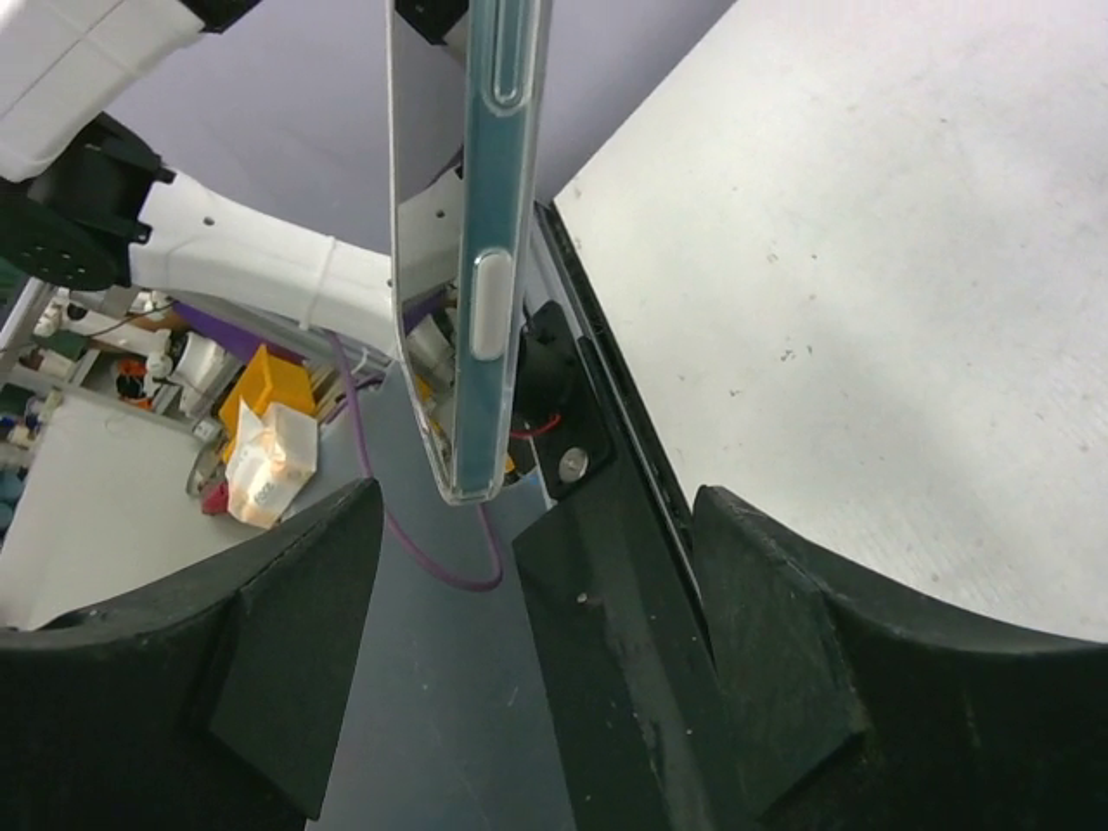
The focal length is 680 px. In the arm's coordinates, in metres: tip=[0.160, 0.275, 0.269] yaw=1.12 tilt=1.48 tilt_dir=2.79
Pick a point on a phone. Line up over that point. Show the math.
Phone: at (478, 217)
Spot straight below the gripper: (537, 498)
Gap right in the picture ~ 0.040 m (measured parallel to the ground, though from here the point appears left of the landing spot)
Gap up in the picture ~ 0.016 m
Picture right, in the arm's axes = (cos(yaw), sin(yaw)) = (cos(1.12), sin(1.12)) = (0.436, 0.900)
Picture up, in the arm's axes = (-sin(yaw), cos(yaw)) = (-0.900, 0.436)
Move = gap right * picture right + gap up * picture up = 0.040 * (0.436, 0.900) + 0.016 * (-0.900, 0.436) = (0.003, 0.043) m
Target = tip + move = (0.160, 0.275) + (0.003, 0.043) = (0.163, 0.318) m
Length of the move = sqrt(0.003**2 + 0.043**2) = 0.043 m
Lined up before moving (within 0.02 m)? 0.043 >= 0.02, so no
